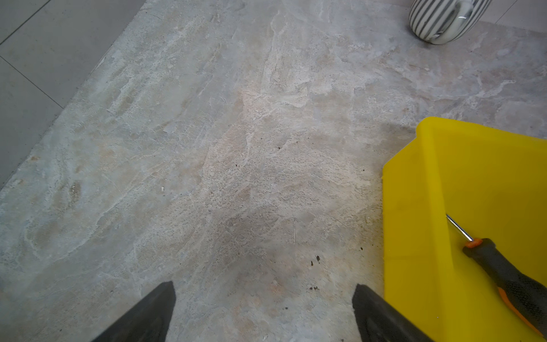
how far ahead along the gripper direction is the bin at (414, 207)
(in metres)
0.074 metres

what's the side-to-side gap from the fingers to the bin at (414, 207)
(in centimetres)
right: 12.7 centimetres

